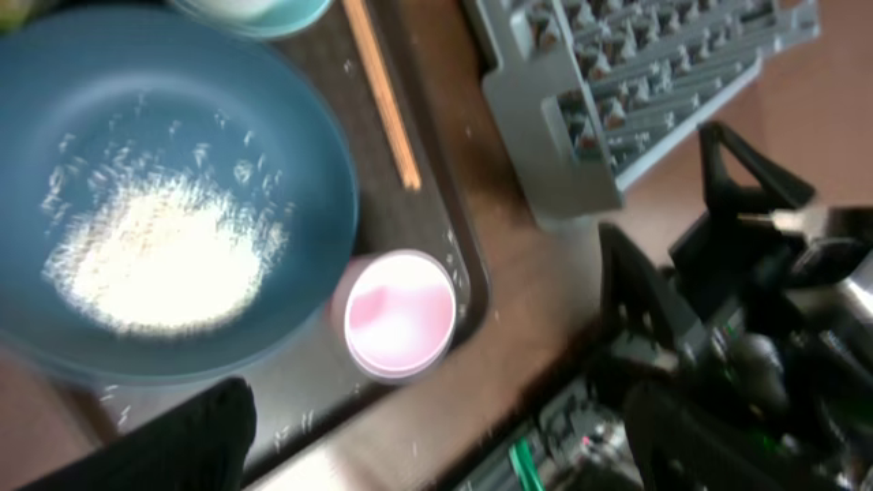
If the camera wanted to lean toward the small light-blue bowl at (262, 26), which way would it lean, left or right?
left
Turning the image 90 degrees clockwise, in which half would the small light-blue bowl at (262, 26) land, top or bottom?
top
